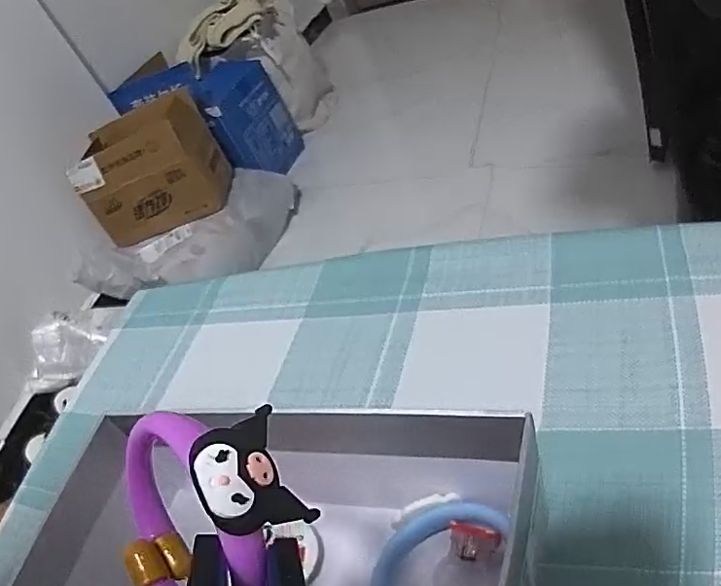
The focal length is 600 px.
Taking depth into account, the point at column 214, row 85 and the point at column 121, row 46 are 31.1 cm apart.
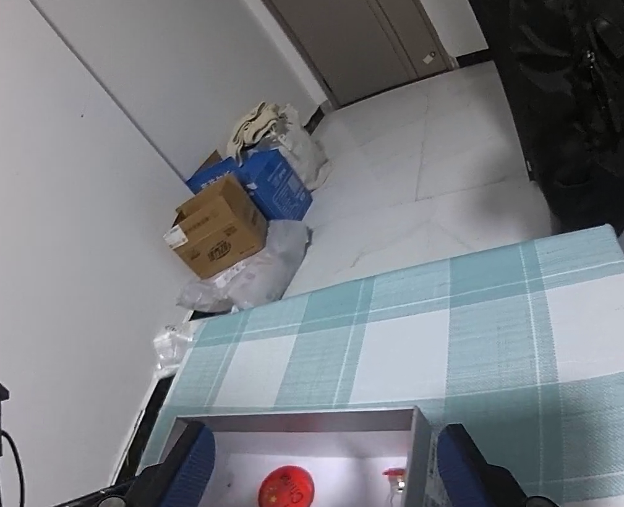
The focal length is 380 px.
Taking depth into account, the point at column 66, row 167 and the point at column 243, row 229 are 60.7 cm apart.
